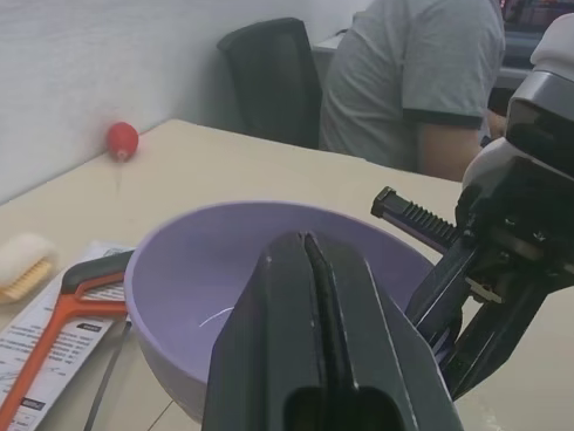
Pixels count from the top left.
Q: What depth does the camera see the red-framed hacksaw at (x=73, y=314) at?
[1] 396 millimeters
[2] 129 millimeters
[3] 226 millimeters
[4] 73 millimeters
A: 1
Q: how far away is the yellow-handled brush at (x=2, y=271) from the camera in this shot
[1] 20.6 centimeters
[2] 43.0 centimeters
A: 2
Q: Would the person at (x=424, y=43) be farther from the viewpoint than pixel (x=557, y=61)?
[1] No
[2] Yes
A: 2
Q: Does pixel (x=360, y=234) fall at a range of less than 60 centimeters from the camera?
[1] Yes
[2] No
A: 1
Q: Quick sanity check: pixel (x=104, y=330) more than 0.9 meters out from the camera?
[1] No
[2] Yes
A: 1
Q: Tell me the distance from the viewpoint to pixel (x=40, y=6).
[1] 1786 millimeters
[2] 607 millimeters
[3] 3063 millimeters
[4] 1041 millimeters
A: 2
